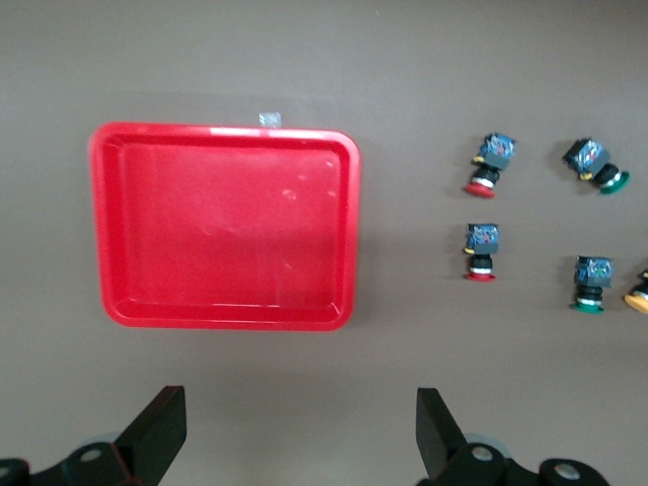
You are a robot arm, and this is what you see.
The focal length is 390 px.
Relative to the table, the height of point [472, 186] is 2.3 cm.
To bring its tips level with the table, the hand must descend 37.9 cm.
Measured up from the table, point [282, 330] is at 2.7 cm.
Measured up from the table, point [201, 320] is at 2.4 cm.
